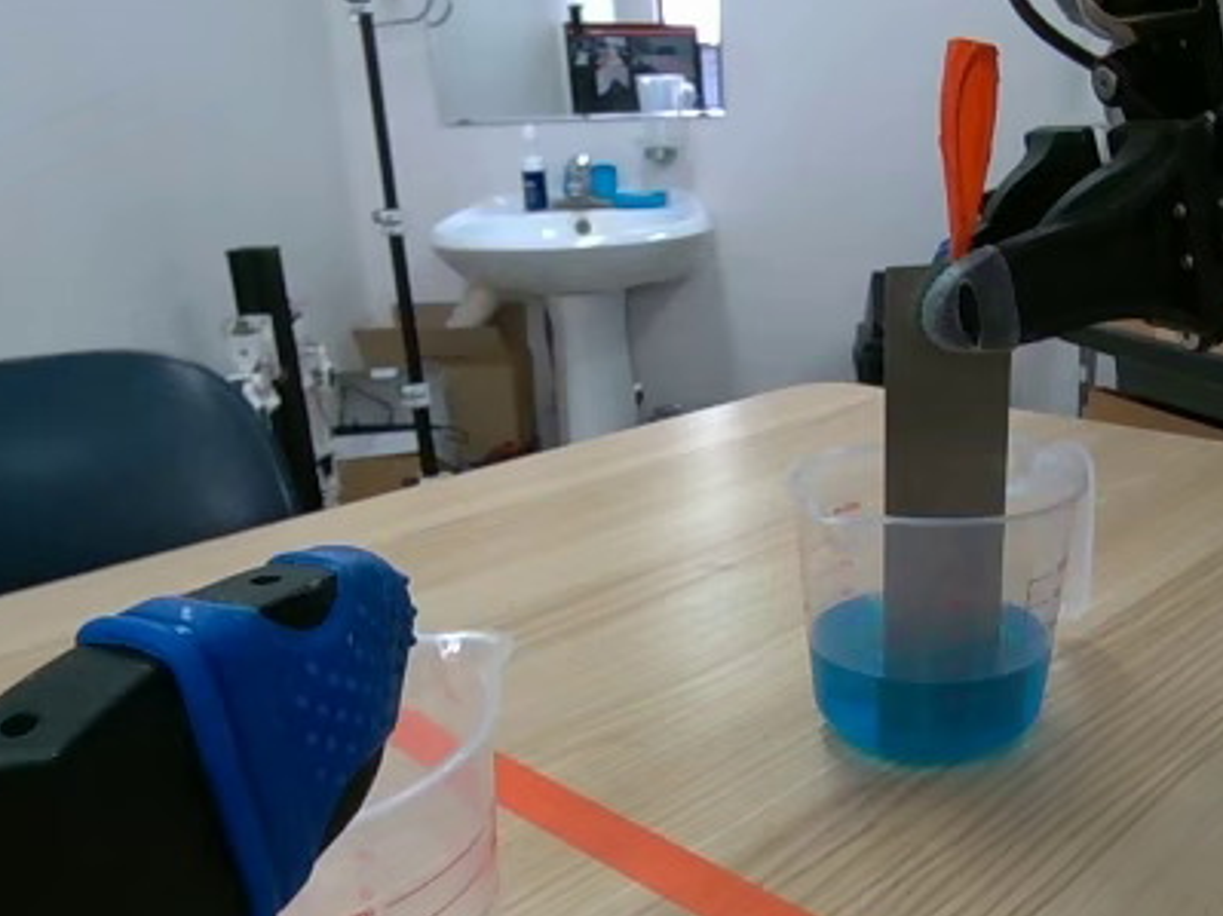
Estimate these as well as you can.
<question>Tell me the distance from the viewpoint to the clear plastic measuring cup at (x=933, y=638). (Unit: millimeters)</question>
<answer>The camera is 356 millimetres from the clear plastic measuring cup at (x=933, y=638).</answer>
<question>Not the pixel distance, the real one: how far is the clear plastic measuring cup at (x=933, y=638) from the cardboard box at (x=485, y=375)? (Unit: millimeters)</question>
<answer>It's about 2376 millimetres.</answer>
